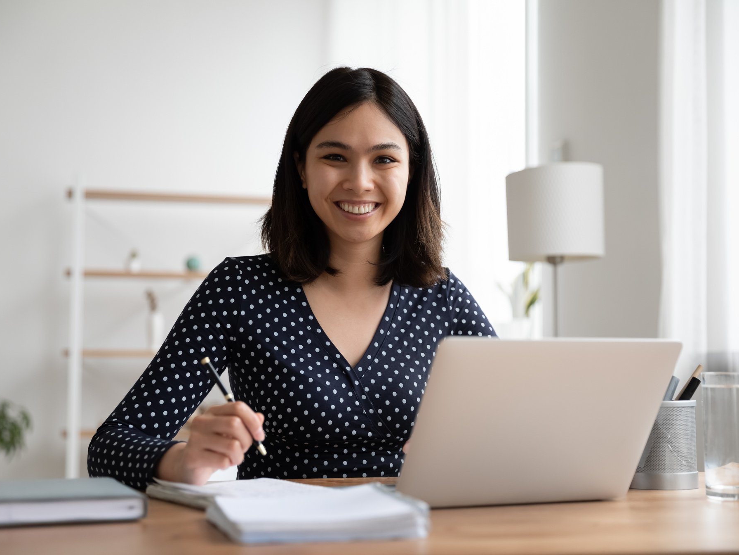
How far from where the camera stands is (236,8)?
444cm

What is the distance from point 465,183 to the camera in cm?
340

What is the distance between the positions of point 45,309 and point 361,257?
2.98 m

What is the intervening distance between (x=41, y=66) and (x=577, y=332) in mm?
3055

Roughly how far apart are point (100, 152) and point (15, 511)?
12.0 ft

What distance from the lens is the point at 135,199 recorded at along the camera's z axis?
3.96 metres

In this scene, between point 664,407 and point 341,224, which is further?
point 341,224

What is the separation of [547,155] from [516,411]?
8.55 feet

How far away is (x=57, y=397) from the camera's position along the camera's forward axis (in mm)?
4038

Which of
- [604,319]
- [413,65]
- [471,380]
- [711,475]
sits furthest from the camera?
[413,65]

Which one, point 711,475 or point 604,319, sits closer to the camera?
point 711,475

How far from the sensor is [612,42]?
2.85m

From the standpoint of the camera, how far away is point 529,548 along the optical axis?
715mm

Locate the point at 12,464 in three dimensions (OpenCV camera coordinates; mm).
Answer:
(-1805, 943, 3982)

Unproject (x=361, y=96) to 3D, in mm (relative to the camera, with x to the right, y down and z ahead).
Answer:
(-15, -334, 1472)

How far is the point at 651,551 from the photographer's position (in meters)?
0.71

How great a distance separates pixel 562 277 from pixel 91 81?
8.77 feet

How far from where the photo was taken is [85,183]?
4127mm

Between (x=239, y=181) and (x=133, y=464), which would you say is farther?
(x=239, y=181)

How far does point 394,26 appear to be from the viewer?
3.91 metres

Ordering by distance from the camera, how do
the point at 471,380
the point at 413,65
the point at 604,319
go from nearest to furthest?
the point at 471,380 → the point at 604,319 → the point at 413,65

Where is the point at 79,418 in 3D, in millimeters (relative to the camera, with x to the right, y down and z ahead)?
(-1476, 716, 4017)

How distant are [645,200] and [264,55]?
8.30 ft
